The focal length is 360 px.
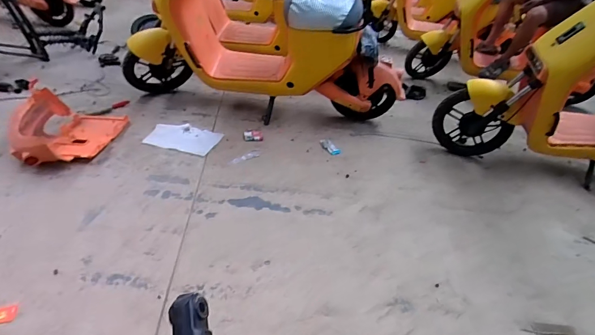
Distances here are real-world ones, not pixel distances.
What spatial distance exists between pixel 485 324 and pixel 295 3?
4.605 ft

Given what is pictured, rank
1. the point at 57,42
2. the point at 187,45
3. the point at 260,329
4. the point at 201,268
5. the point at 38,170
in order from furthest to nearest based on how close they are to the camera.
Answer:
the point at 57,42 > the point at 187,45 > the point at 38,170 > the point at 201,268 > the point at 260,329

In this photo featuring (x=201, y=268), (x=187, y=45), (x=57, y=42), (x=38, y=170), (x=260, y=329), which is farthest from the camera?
(x=57, y=42)

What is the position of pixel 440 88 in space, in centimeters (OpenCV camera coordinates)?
(92.4, -50.9, 229.1)

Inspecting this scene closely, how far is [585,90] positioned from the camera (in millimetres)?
2041

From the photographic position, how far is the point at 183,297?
0.333 meters

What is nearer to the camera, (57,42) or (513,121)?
(513,121)

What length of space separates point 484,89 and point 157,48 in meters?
1.536

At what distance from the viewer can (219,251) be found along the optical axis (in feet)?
3.915

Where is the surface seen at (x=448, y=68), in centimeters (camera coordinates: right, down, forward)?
(109.3, -71.3, 257.1)

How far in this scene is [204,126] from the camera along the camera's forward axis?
183.5 cm

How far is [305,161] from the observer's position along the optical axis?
167.3 cm

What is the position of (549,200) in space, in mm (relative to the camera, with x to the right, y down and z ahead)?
(1014, 132, 1397)

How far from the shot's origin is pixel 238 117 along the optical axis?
196.1 centimetres

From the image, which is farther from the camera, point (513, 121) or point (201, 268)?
point (513, 121)

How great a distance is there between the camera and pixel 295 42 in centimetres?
166.5

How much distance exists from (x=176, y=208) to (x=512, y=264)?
1.214m

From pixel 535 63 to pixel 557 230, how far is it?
25.58 inches

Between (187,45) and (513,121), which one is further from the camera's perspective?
(187,45)

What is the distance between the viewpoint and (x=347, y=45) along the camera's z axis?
1.617 meters

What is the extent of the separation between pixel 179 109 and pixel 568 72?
1.751 m

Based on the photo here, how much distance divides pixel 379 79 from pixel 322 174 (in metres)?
0.558

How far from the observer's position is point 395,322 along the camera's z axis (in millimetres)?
1034
